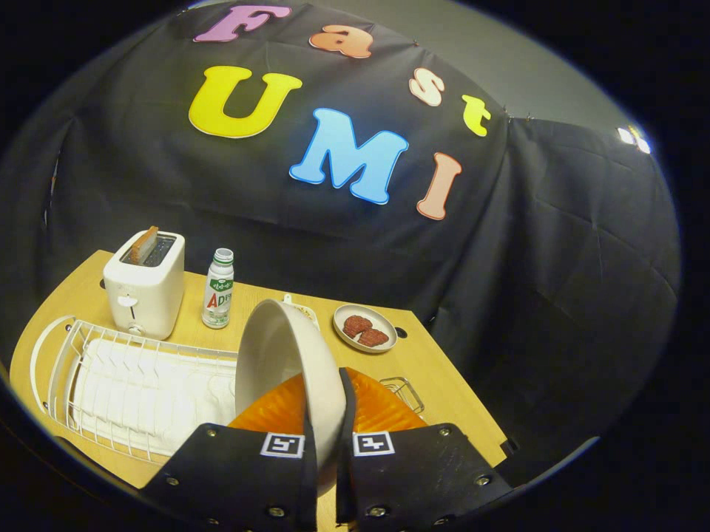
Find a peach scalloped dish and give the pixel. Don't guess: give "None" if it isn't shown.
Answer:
None
depth from camera for the light wooden table at pixel (436, 377)
Don't guess: give "None" if it isn't shown.
Answer:
around 54.3 centimetres
So how far away from us is point (421, 343) in this picture?
Answer:
around 67.1 centimetres
Find the distance between point (444, 307) and the small dish at pixel (364, 327). Don't guess: give "None" if it isn't shown.
Answer:
around 60.9 centimetres
How much more distant than the white toaster at pixel (145, 284) is point (288, 216)? Don't guess: give "None" if it isn't shown.
Answer:
around 41.1 centimetres
